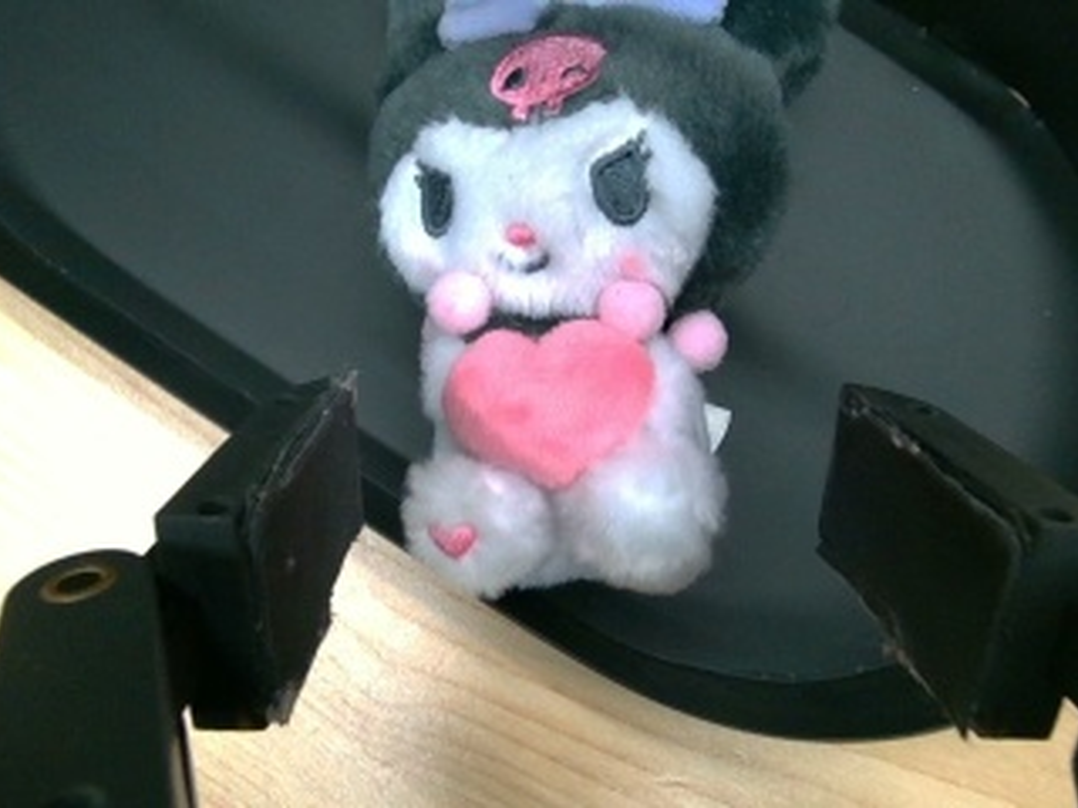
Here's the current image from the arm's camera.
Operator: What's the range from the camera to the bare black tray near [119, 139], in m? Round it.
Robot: approx. 0.16 m
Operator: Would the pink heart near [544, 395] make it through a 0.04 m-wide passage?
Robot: yes
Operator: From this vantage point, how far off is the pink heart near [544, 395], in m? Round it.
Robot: approx. 0.11 m
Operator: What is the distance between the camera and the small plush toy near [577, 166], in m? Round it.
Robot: approx. 0.11 m
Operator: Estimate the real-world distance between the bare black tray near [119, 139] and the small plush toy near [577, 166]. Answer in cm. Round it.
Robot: approx. 11 cm
